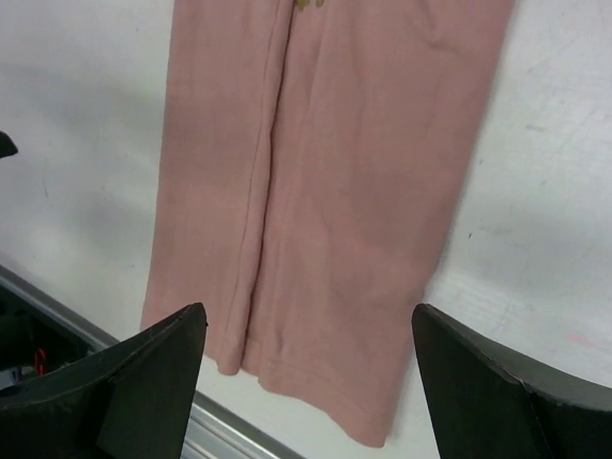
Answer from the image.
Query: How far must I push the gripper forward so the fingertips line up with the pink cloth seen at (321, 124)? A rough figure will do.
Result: 17 cm.
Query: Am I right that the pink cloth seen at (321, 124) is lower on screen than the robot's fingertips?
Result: No.
